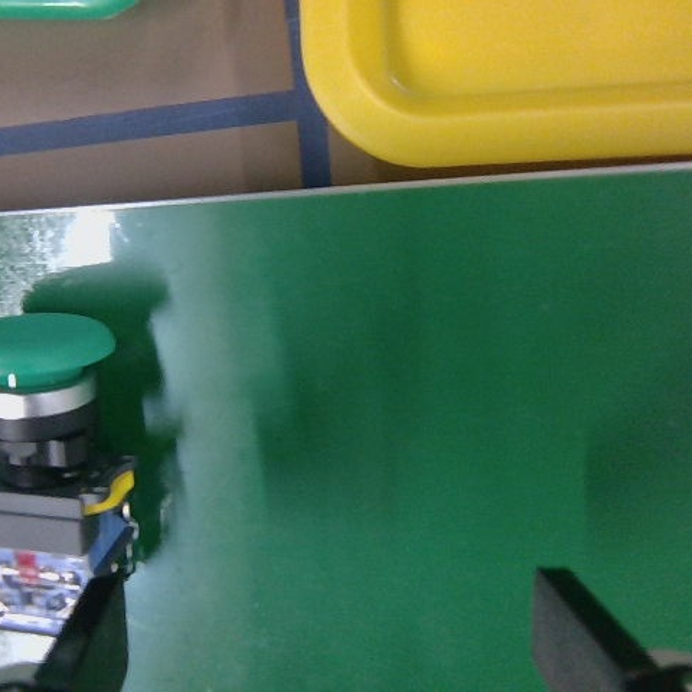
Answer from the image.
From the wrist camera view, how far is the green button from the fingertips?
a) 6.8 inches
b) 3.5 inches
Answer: b)
